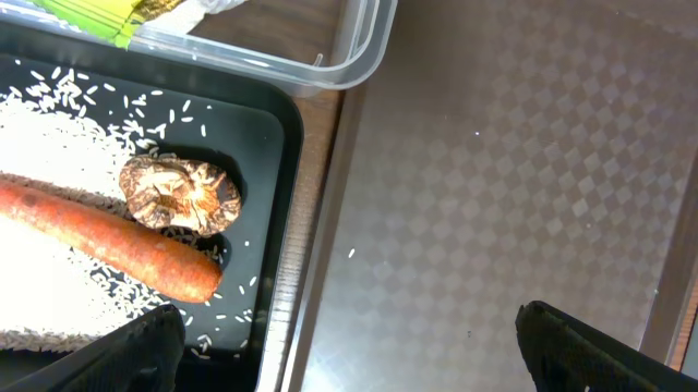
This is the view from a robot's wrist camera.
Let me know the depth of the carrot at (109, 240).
It's about 0.188m away.
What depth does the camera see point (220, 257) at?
Approximately 0.222m.
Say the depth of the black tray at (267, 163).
About 0.223m.
